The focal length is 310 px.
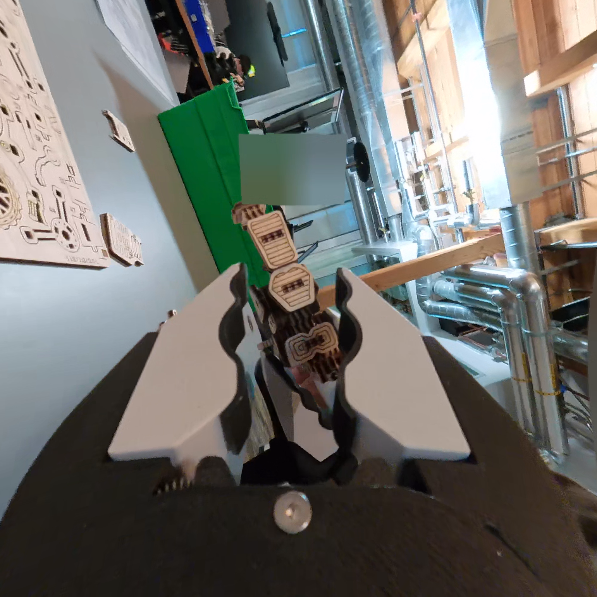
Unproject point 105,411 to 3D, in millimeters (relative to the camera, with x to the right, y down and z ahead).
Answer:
(-43, 25, 70)

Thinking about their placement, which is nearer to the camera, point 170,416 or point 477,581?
point 477,581

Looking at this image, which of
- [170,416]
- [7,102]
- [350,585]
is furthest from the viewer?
[7,102]

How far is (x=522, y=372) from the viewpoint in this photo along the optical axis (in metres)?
2.703

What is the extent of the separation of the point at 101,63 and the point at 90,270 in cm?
21.6

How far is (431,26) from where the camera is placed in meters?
3.585

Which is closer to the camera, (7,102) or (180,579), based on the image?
(180,579)

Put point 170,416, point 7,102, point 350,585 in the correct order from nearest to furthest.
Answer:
point 350,585, point 170,416, point 7,102

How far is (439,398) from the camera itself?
74 millimetres

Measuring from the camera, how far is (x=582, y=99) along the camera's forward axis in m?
2.509

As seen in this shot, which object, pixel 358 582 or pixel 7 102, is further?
pixel 7 102

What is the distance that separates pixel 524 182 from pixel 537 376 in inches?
60.81

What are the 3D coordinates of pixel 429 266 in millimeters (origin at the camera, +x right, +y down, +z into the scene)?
(1268, -304, 3022)

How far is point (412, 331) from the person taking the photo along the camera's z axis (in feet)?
0.311

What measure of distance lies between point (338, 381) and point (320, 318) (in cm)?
6.7

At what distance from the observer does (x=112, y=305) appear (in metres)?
0.168

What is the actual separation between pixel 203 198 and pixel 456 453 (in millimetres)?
424

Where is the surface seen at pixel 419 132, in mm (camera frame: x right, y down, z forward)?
(1621, -2222, 4207)

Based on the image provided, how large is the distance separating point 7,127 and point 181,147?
0.295 m

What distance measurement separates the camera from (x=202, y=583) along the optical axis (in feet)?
0.140

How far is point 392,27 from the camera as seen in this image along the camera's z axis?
4465mm

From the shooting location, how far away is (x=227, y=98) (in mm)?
377
